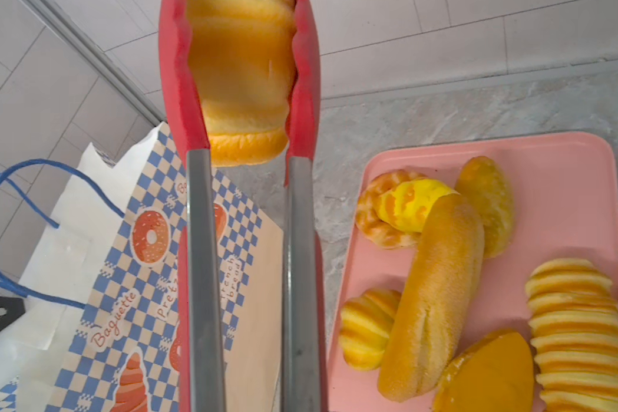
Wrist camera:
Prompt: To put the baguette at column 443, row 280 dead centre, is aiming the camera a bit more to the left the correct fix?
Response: no

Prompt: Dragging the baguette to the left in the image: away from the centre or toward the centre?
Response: toward the centre

